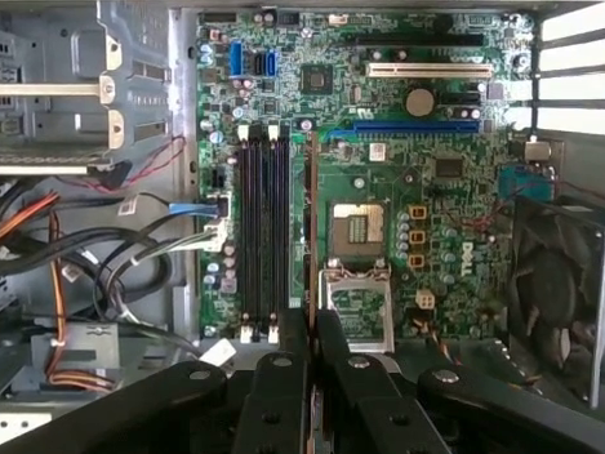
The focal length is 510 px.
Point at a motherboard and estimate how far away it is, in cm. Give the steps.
Position in the image: (354, 129)
Edge pixels: (200, 176), (510, 183)
Apparent size = sqrt((510 - 200)^2 + (183 - 176)^2) = 310 px
Physical size: about 22.8 cm
Depth = focal length * physical size / apparent size = 510 * 22.8 / 310 = 37.5 cm
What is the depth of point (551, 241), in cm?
28.6
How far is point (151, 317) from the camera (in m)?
0.399
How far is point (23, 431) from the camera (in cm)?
24.3
